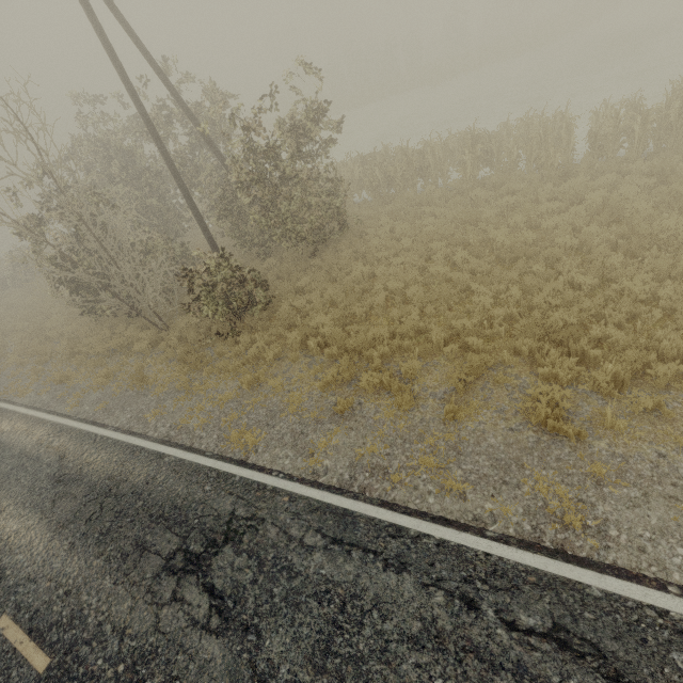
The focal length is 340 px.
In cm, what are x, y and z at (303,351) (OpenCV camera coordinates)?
(-107, 29, 967)

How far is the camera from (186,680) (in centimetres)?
462

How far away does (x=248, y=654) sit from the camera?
462 centimetres

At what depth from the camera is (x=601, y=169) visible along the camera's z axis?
11289mm

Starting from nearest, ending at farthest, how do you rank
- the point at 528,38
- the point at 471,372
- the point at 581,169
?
the point at 471,372 → the point at 581,169 → the point at 528,38

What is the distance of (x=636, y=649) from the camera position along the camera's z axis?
365 centimetres

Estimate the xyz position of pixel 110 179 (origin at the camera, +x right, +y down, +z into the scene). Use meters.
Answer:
(-11.07, -7.75, 16.36)

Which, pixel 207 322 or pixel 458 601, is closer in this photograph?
pixel 458 601

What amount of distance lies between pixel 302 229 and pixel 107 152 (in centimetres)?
1181

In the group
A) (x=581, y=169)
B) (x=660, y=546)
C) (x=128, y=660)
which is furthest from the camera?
(x=581, y=169)

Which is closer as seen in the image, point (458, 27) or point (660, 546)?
point (660, 546)

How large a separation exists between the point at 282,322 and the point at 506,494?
7498 mm

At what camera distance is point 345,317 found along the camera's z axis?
9922 millimetres

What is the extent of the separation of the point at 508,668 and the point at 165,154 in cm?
1414

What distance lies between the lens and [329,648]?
4.42 metres

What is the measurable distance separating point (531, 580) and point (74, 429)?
11663 millimetres

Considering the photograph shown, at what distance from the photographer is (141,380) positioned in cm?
1070

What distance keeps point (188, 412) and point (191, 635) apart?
5.18 metres

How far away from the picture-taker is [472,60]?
3428 centimetres

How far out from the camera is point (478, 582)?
449cm

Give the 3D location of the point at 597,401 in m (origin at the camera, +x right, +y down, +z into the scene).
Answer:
(4.45, 1.05, 5.94)

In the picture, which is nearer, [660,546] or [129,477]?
[660,546]
